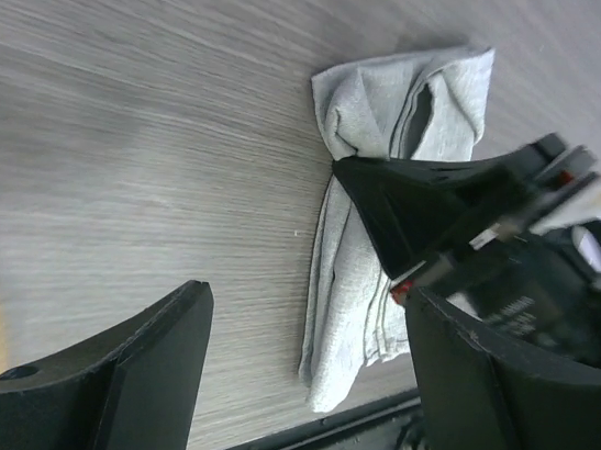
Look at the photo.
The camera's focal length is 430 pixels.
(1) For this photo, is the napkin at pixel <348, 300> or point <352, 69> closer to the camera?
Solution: point <352, 69>
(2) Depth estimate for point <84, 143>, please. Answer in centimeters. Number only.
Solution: 18.0
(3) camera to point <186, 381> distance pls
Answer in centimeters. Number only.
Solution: 12.0
